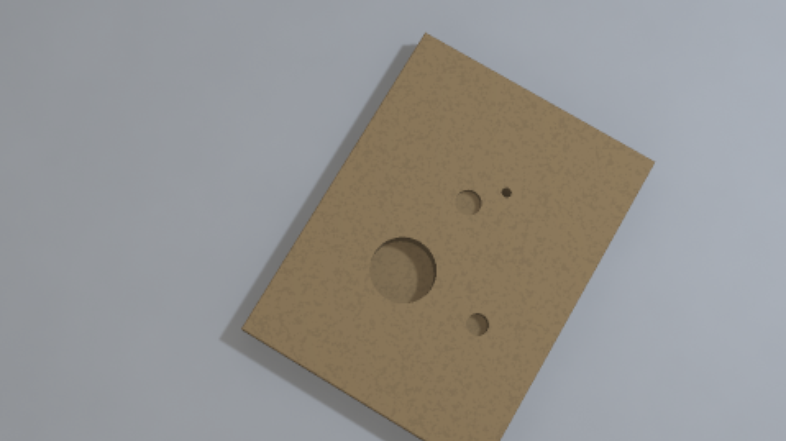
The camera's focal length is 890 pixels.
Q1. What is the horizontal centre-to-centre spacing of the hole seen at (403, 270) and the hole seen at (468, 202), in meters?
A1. 0.040

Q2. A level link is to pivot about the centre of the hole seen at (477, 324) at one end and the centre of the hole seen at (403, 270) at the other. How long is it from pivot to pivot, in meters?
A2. 0.038

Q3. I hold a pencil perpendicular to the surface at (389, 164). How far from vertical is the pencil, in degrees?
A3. 0

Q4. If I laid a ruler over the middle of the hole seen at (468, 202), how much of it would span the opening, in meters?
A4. 0.011

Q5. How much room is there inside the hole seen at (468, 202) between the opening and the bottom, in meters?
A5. 0.003

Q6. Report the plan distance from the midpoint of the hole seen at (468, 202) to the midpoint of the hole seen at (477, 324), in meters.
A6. 0.052

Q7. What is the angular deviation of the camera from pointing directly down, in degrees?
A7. 13

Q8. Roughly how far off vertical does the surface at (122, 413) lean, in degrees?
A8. 90

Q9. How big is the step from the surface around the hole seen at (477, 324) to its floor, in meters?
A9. 0.005

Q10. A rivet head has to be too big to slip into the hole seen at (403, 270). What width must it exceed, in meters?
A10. 0.028

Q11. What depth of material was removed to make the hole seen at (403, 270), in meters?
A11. 0.010

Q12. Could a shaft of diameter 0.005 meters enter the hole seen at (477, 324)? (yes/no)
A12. Yes

